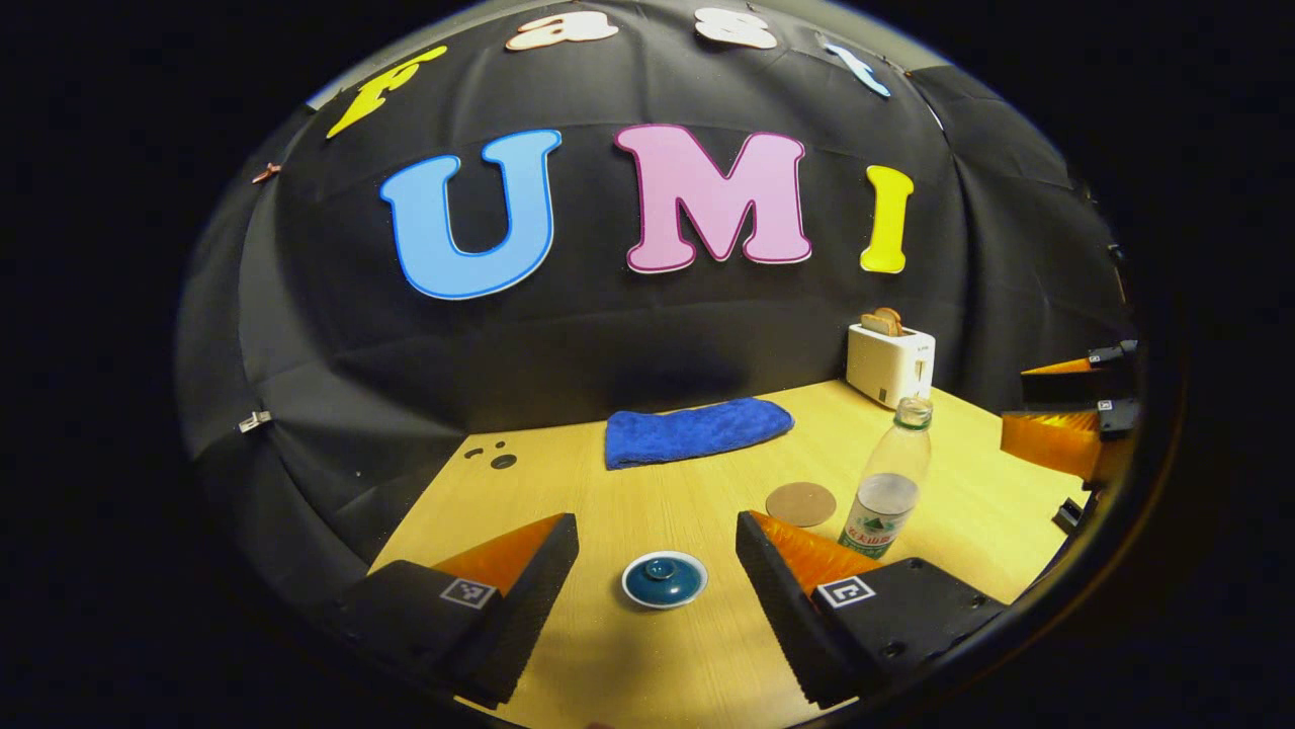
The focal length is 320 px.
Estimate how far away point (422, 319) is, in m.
0.48
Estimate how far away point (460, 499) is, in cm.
45.0
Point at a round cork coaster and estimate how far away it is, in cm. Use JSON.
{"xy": [797, 504], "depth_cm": 36.4}
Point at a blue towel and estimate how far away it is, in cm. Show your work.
Location: (650, 438)
Opposite edges: (606, 442), (790, 415)
Size in pixels = √((790 - 606)² + (442 - 415)²) = 186 px
Actual size ≈ 33.1 cm
Distance from the camera = focal length × actual size / size in pixels = 320 × 33.1 / 186 = 56.9 cm
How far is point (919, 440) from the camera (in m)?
0.18
